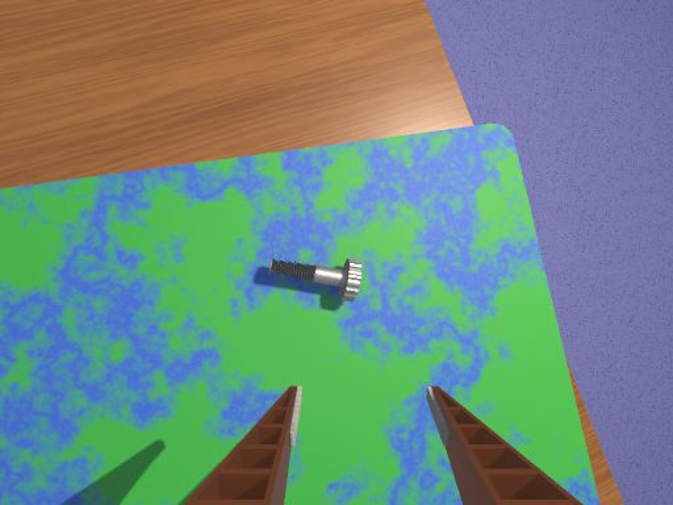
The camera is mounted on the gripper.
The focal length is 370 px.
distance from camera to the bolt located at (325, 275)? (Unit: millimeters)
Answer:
about 246 millimeters
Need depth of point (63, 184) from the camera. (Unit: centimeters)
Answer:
about 24.2 centimeters
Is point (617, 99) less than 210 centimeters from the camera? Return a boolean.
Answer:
true
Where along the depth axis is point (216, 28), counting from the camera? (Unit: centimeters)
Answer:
about 27.0 centimeters
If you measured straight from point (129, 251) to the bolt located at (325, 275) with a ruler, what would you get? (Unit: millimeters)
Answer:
about 130 millimeters
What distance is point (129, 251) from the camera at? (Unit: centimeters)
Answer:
about 24.5 centimeters
